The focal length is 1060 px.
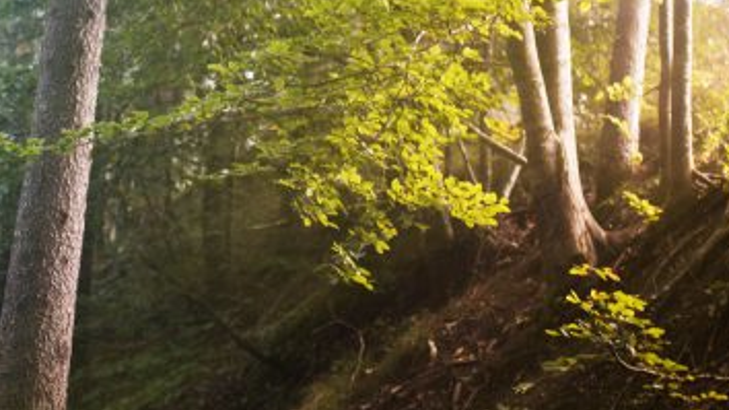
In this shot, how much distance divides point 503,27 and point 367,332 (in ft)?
14.7

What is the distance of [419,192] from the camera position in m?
7.86

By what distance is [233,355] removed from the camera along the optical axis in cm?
1256

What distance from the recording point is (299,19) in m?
8.14

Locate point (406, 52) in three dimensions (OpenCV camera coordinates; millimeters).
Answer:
(284, -1036, 7268)

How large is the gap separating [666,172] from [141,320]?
845 centimetres

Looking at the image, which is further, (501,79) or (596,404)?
(501,79)

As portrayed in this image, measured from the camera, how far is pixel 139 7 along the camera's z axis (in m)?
10.1

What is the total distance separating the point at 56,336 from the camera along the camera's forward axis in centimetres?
833

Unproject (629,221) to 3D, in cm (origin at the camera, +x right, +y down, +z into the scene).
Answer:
(237, 15, 968)

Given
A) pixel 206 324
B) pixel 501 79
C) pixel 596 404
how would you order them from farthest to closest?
1. pixel 206 324
2. pixel 501 79
3. pixel 596 404

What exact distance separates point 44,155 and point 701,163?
571 centimetres

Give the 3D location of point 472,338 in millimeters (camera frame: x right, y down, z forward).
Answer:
(941, 1171, 9362)

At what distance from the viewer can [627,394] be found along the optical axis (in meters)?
6.77

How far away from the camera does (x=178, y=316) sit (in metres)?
14.7

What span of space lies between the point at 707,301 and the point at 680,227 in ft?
4.98

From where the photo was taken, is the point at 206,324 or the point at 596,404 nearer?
the point at 596,404

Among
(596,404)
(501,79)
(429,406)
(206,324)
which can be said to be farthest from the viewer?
(206,324)

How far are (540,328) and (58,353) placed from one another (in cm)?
382

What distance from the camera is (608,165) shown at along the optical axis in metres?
10.4

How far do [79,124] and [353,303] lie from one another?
3.83 m

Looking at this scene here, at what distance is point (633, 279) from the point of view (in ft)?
27.4

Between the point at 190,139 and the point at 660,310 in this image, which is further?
the point at 190,139
